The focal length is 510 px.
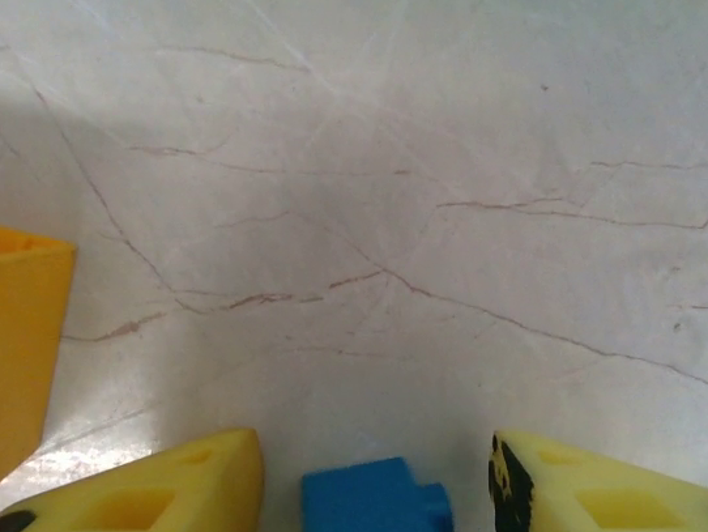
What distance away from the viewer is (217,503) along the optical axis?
73 millimetres

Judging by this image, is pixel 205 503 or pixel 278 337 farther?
pixel 278 337

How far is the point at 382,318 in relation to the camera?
0.092m

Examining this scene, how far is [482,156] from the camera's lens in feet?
0.291

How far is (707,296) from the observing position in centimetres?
9.4

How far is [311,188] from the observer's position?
88 millimetres

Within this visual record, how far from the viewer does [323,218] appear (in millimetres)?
89

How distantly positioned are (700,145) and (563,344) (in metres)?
0.043

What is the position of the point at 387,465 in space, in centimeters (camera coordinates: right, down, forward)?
(0.6, 3.6, 9.3)

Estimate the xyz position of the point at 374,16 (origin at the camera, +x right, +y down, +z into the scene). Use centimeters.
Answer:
(0.3, -4.2, 8.5)

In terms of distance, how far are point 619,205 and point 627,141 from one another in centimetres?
1.1

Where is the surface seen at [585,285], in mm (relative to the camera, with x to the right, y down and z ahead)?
(42, 4, 92)

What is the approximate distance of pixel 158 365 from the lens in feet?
0.300

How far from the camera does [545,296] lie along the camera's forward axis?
0.303 feet

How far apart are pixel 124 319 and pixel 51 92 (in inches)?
1.55

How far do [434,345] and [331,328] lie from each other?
1.9cm

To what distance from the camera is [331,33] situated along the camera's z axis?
85mm

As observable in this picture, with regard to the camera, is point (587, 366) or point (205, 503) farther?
point (587, 366)

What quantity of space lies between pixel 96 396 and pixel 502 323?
7.4 cm
